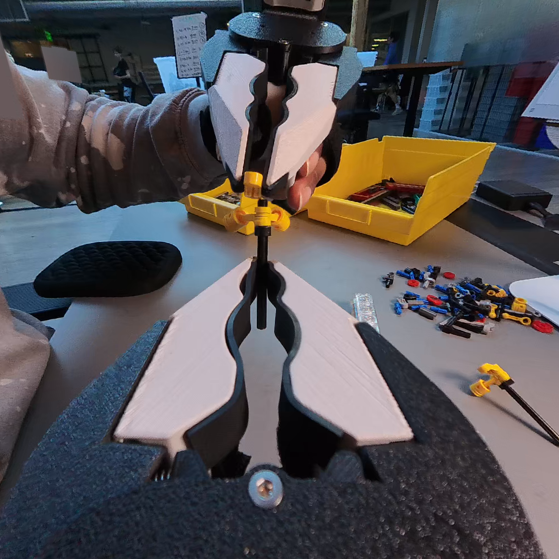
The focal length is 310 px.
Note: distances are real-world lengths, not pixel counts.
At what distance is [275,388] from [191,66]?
7.870 feet

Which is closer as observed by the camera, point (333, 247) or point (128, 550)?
point (128, 550)

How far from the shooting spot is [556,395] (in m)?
0.241

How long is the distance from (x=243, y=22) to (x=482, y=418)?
12.29 inches

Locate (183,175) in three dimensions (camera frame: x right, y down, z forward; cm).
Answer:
(-10.3, -10.9, 32.5)

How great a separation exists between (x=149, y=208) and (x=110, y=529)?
0.686 m

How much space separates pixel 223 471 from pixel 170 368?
0.155 meters

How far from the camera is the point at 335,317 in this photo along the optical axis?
9.8cm

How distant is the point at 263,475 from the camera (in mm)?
53

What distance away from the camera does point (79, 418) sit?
0.209ft

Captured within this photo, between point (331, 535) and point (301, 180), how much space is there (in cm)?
16.7

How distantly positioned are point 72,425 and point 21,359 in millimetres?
245

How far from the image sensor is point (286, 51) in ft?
0.609

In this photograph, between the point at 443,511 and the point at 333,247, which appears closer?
the point at 443,511

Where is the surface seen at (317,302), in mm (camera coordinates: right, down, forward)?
(13, 8, 106)

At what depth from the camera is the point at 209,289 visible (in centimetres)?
11.1

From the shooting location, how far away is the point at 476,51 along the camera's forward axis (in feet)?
14.595

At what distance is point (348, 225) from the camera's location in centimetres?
50.8

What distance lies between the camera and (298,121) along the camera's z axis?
0.143 meters

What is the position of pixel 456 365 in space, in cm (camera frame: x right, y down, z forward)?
(15.3, 7.6, 26.8)
